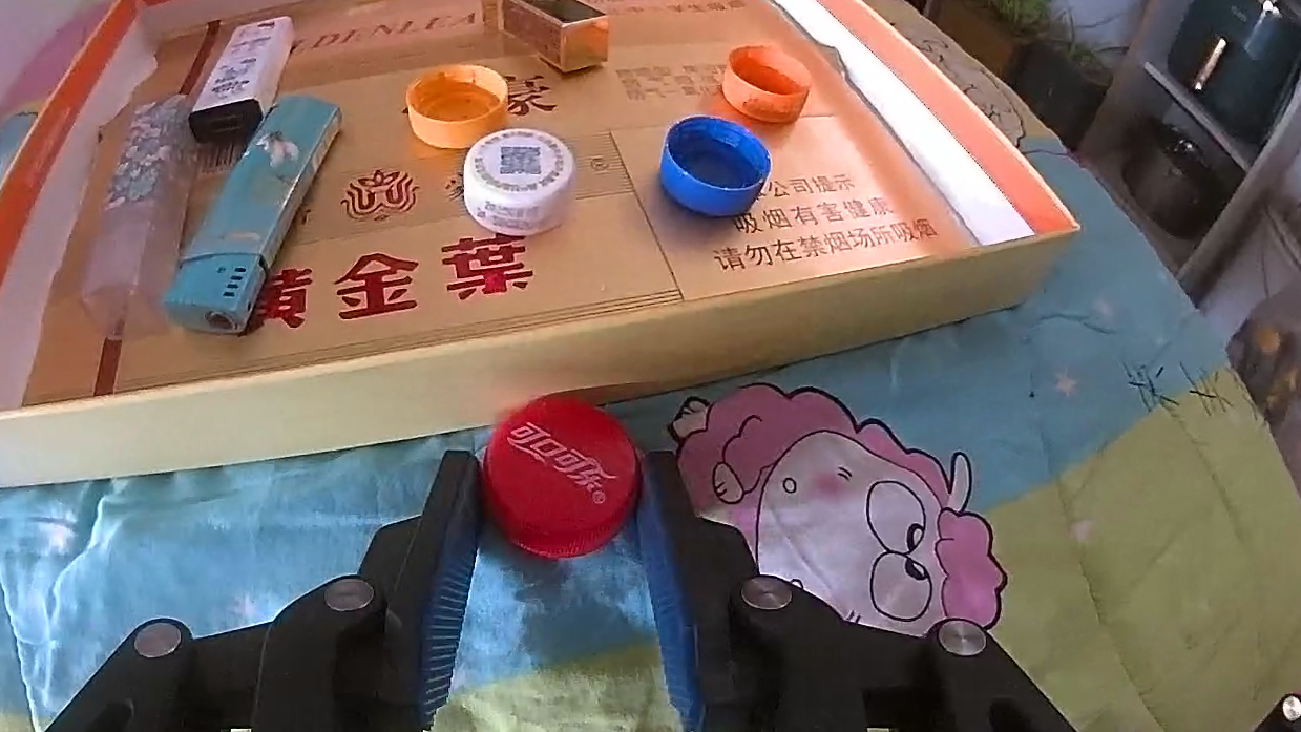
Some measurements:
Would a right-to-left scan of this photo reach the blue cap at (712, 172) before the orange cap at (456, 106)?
yes
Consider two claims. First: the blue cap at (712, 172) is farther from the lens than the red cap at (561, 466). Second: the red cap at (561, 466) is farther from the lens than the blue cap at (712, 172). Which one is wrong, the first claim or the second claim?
the second claim
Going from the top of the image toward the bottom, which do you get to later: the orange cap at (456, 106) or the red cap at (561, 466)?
the red cap
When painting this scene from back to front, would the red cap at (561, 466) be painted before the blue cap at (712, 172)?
no
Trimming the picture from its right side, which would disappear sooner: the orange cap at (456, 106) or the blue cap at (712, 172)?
the blue cap
